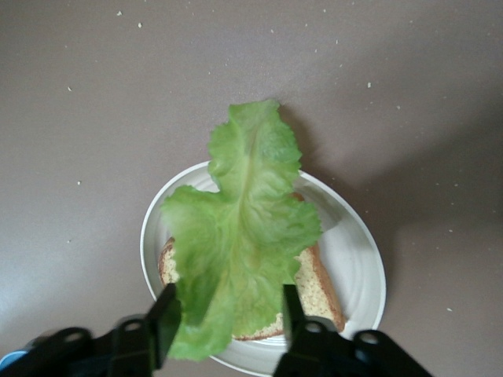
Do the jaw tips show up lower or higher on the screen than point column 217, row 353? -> higher
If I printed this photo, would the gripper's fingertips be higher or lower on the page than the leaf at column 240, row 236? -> lower
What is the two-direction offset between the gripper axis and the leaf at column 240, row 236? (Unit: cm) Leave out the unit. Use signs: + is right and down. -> [+0.4, -3.5]
